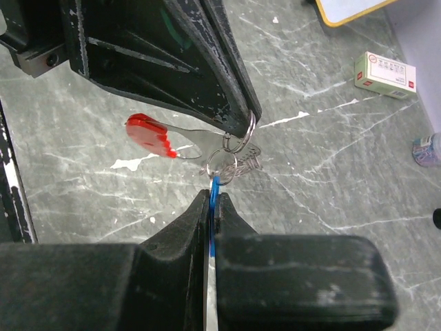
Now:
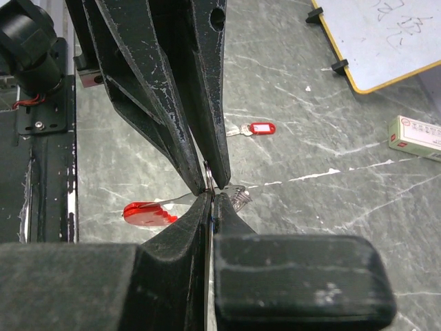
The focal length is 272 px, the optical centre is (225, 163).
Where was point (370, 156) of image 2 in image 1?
[337, 97]
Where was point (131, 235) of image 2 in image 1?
[95, 203]
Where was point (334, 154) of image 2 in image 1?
[303, 96]
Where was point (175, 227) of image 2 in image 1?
on the gripper
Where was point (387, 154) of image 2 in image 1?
[353, 93]
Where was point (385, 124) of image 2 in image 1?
[352, 61]
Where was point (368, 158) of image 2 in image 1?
[336, 98]
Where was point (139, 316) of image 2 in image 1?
on the gripper
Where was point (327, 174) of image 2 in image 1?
[297, 117]
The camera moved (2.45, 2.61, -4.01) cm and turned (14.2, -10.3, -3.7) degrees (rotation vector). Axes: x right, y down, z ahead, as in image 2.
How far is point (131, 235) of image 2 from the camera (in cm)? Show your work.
In image 1: (95, 203)
Lens distortion: small
With the camera's turn undone = (95, 203) rotated by (-14.2, 10.3, 3.7) degrees = (140, 264)
Shift in y = 264 - 235 = 29 px
Pixels from centre = 264 - 163 = 101 px
Depth = (focal length × move down - pixels from centre × move ahead) / shift = (272 × 2.61 - 101 × (-4.01)) / 29 = (709.92 - (-405.01)) / 29 = 1114.93 / 29 = 38.4 cm
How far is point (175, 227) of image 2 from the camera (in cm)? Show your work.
In image 1: it moves with the camera, so can't triangulate
Estimated depth ≈ 9.2 cm
